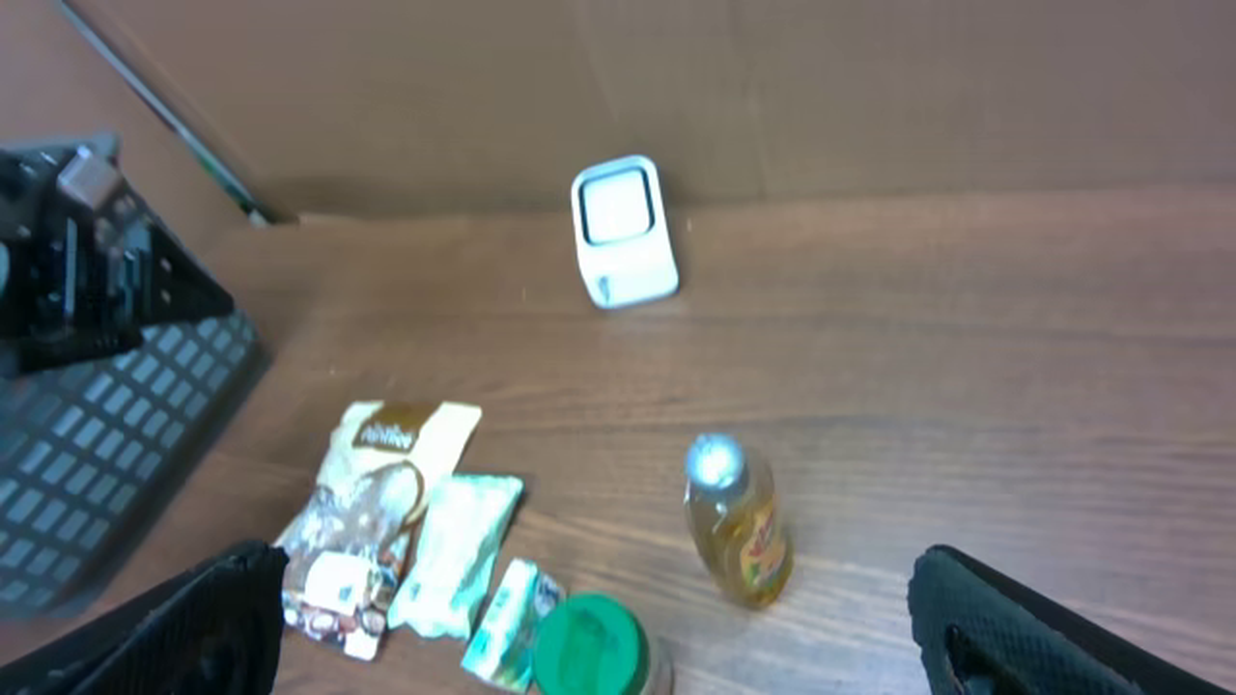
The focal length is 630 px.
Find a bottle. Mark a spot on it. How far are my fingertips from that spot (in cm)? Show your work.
Where the fingertips would meet: pixel (611, 573), depth ≈ 9.5 cm
Bottle: pixel (744, 547), depth ≈ 34.4 cm
Forward = object depth − fingertip depth = 34.4 − 9.5 = 24.9 cm
Right of the fingertips ≈ 7.3 cm
Down from the fingertips ≈ 7.7 cm
Straight-line distance = √(forward² + right² + down²) = √(24.9² + 7.3² + 7.7²) = 27.1 cm
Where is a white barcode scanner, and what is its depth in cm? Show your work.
Location: (628, 269)
Opposite edges: (606, 162), (635, 302)
Size in pixels = √((635 − 606)² + (302 − 162)²) = 143 px
True size ≈ 14.4 cm
Distance from the camera = focal length × true size / size in pixels = 630 × 14.4 / 143 = 63.4 cm
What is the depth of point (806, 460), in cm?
47.2
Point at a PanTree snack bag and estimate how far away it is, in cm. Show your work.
Location: (396, 441)
Opposite edges: (310, 635), (411, 404)
Size in pixels = √((411 − 310)² + (635 − 404)²) = 252 px
True size ≈ 21.4 cm
Distance from the camera = focal length × true size / size in pixels = 630 × 21.4 / 252 = 53.5 cm
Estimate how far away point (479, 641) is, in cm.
40.7
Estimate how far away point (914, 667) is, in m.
0.370
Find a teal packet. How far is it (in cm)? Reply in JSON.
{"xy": [530, 595], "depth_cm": 42.3}
